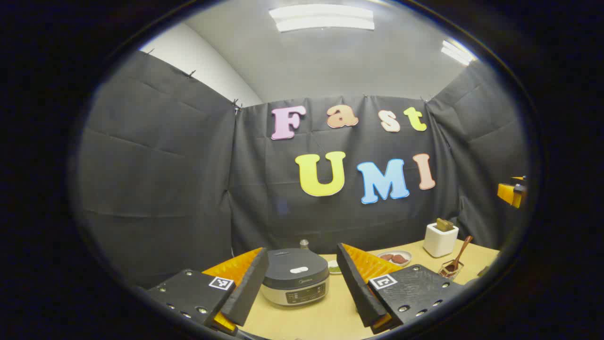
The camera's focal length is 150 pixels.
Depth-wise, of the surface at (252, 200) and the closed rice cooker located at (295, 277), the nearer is the closed rice cooker located at (295, 277).
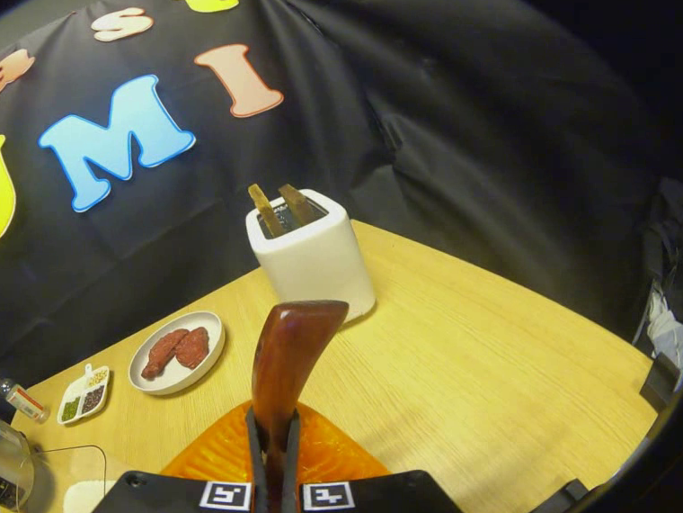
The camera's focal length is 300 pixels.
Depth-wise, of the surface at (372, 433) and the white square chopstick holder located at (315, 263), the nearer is the surface at (372, 433).
